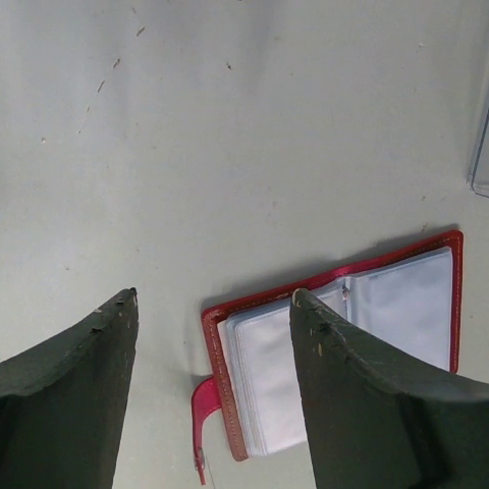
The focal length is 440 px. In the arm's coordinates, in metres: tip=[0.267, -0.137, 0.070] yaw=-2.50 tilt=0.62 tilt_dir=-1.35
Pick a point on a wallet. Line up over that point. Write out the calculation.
Wallet: at (392, 292)
Spot straight below the gripper: (175, 245)
Error right in the image: about 0.120 m
Error up in the image: about -0.037 m
Image right, in the arm's axes = (cos(yaw), sin(yaw)) = (cos(-2.50), sin(-2.50)) = (-0.801, -0.598)
Image up, in the arm's axes = (-sin(yaw), cos(yaw)) = (0.598, -0.801)
Move = error right * image right + error up * image up = 0.120 * (-0.801, -0.598) + (-0.037) * (0.598, -0.801) = (-0.118, -0.042) m
Goal = tip + move = (0.267, -0.137) + (-0.118, -0.042) = (0.149, -0.179) m
Distance to move = sqrt((-0.118)^2 + (-0.042)^2) = 0.125 m
Lined up before the move (within 0.02 m)? 0.125 >= 0.02, so no
